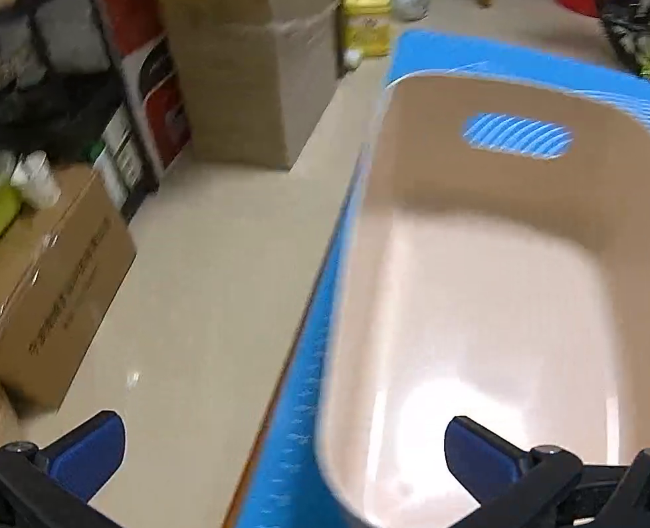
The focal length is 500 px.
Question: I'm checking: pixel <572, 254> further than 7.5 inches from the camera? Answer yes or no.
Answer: yes

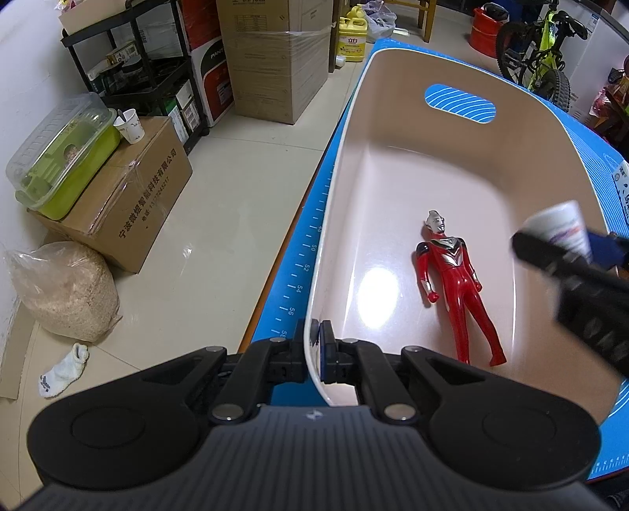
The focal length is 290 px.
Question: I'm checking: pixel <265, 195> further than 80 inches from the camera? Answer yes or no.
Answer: no

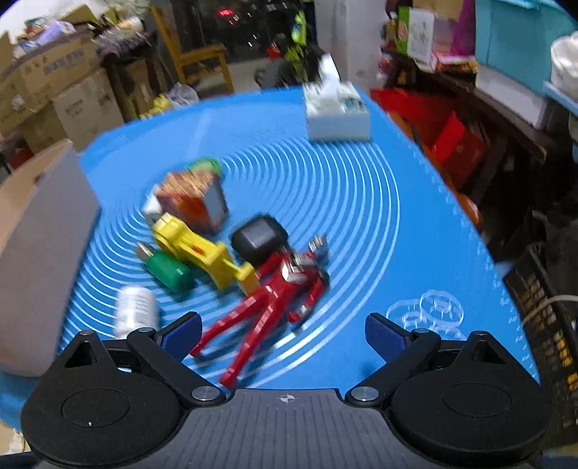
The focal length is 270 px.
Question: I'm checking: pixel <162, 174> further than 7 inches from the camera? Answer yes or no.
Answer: yes

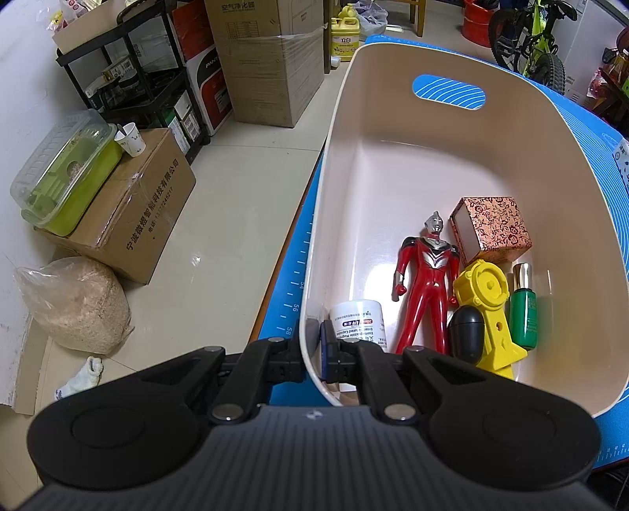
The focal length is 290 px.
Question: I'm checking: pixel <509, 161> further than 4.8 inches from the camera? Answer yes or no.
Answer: yes

